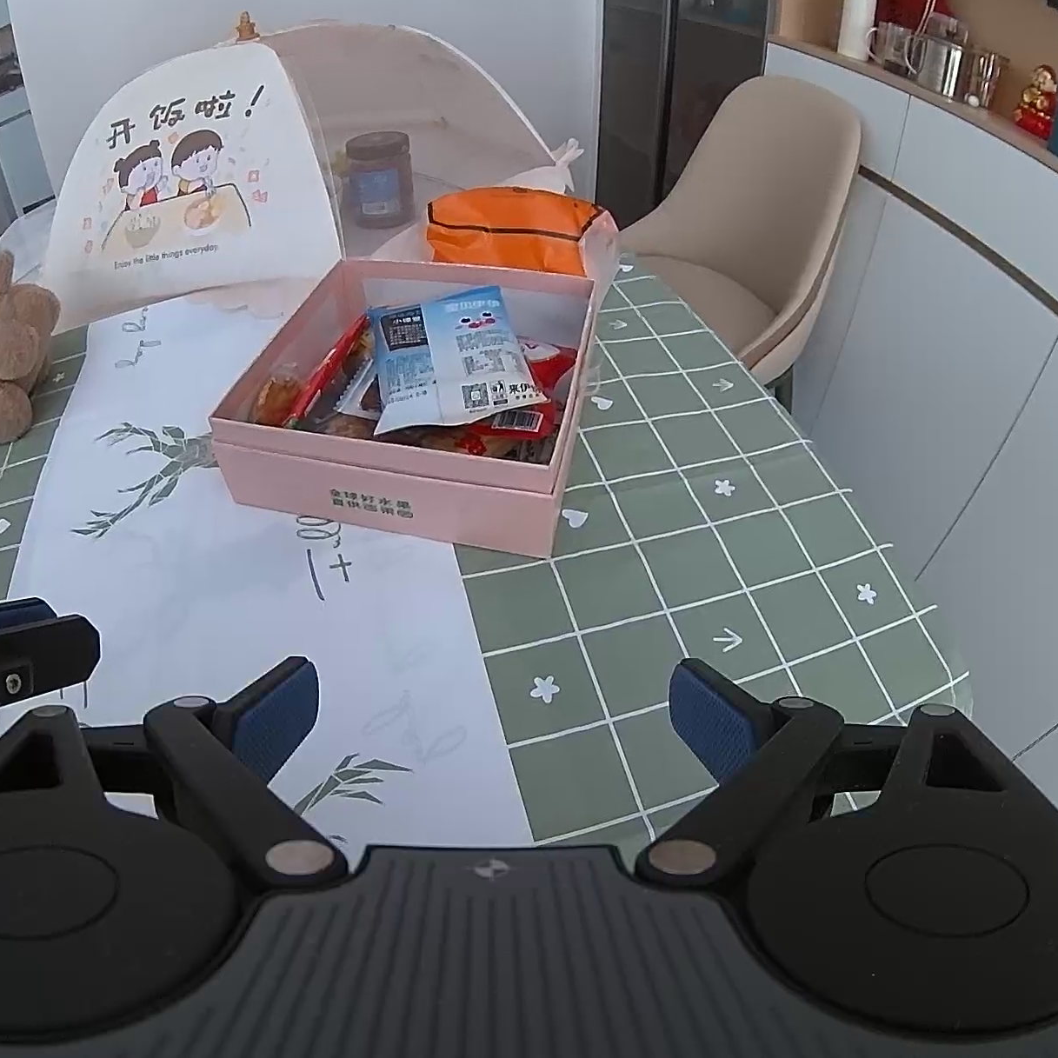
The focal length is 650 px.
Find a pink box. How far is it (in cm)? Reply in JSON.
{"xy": [461, 498], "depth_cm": 33.1}
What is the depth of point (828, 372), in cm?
120.0
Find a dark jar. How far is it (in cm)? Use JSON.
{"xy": [378, 157], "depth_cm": 59.7}
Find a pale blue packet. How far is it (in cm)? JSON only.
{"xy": [450, 361], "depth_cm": 35.9}
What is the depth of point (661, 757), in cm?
27.7
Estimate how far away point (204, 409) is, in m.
0.452
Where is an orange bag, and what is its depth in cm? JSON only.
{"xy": [514, 228], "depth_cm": 51.4}
